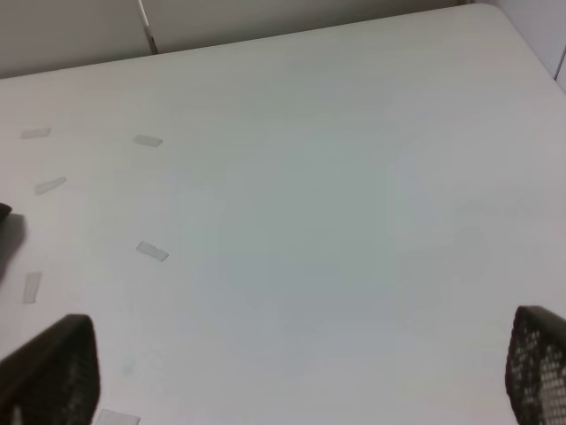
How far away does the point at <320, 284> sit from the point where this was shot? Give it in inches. I'd estimate 17.3 in.
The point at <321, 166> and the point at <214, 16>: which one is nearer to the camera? The point at <321, 166>, it seems.
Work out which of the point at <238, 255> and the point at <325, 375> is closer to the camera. The nearer one is the point at <325, 375>.
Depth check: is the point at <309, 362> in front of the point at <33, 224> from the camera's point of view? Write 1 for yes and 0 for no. 1
